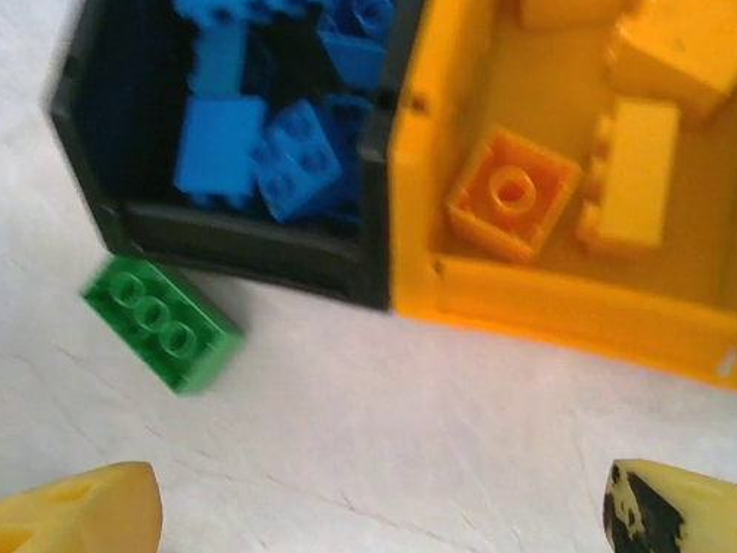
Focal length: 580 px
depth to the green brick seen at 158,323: 23.6 cm
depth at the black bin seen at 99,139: 20.6 cm
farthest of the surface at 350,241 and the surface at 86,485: The surface at 350,241
